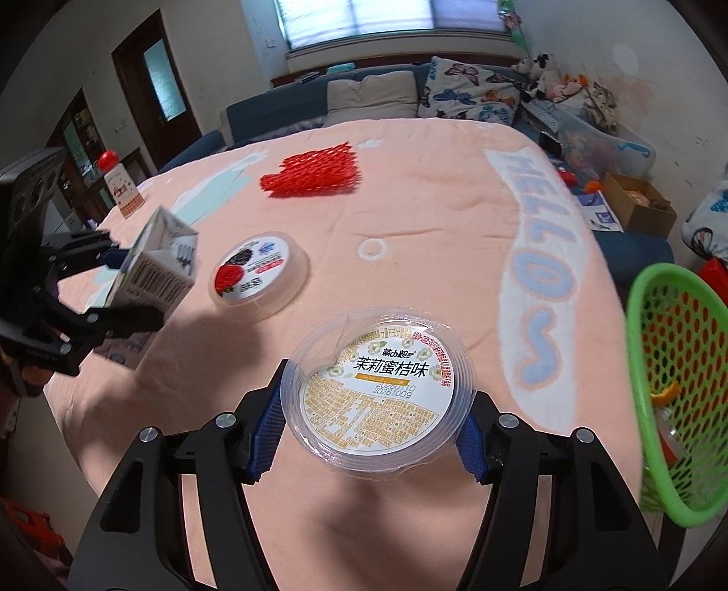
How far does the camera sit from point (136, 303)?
Maybe 125 millimetres.
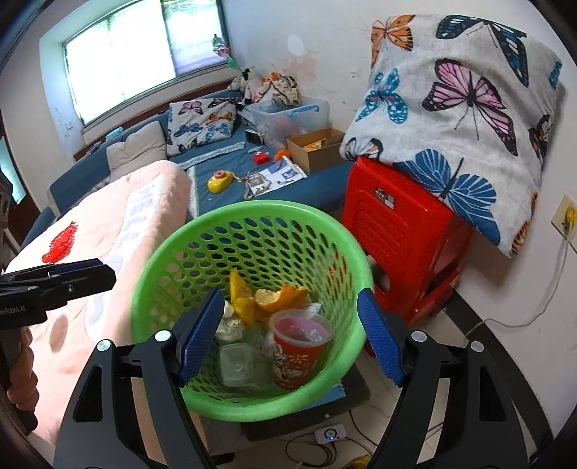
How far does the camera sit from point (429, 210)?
Maybe 334 millimetres.
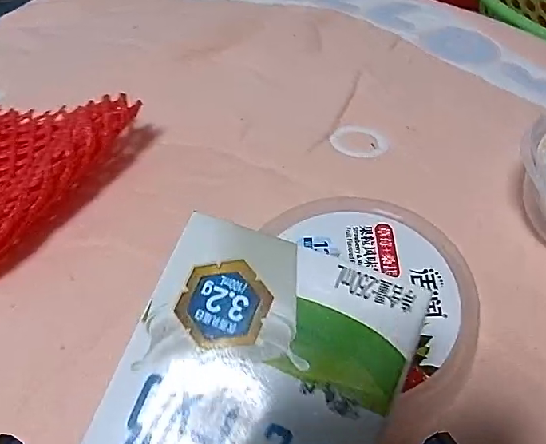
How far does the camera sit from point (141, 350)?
Maybe 109 millimetres.
